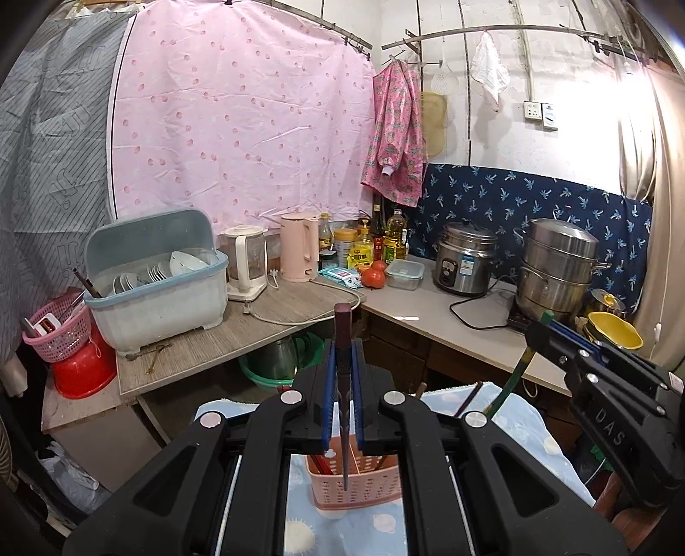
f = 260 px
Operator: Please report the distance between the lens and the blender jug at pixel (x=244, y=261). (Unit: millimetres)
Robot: 769 millimetres
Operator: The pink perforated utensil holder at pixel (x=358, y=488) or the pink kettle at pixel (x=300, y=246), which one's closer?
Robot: the pink perforated utensil holder
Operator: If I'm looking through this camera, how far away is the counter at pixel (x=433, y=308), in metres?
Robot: 0.880 metres
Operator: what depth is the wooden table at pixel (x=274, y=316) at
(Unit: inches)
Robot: 29.3 inches
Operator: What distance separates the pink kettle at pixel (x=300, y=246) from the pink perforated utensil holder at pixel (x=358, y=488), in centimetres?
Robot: 79.2 centimetres
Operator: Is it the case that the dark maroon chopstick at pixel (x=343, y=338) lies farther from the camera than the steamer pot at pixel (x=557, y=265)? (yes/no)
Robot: no
